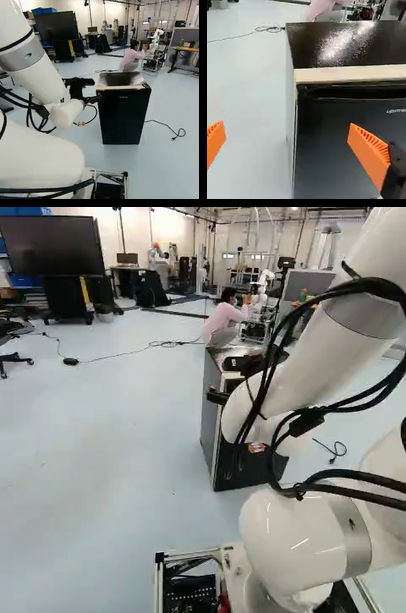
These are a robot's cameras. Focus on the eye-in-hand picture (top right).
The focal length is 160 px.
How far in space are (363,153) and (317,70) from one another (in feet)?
0.772

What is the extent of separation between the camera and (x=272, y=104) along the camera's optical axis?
1.339m

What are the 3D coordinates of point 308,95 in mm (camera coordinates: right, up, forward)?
(3, 8, 315)

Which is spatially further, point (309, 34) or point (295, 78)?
point (309, 34)

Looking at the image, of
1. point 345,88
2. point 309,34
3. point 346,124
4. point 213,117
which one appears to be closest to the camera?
point 345,88

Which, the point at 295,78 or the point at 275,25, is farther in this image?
the point at 275,25

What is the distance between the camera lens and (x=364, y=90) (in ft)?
1.101

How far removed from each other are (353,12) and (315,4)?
1.116 meters

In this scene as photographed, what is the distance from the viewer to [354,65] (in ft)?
1.258

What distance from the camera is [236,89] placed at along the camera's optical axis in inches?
56.72

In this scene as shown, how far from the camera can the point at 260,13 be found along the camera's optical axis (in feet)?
11.141

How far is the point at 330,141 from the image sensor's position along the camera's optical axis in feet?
1.420

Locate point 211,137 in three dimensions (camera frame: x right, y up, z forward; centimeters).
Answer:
(-9.1, -3.7, 14.1)

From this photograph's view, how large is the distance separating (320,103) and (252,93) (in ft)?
4.032

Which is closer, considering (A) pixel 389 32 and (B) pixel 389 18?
(A) pixel 389 32

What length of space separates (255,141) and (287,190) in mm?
376

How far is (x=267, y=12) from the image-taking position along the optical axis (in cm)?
350.1

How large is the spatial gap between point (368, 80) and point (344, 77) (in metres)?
0.052

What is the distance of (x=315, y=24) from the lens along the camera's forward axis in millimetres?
587

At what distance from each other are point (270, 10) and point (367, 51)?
3.888 meters

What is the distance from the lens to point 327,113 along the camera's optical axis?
1.148 feet

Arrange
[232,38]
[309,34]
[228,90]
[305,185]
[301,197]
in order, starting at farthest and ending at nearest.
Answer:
[232,38], [228,90], [301,197], [305,185], [309,34]

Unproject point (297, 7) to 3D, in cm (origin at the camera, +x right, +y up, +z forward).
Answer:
(-23.7, 238.6, 391.8)
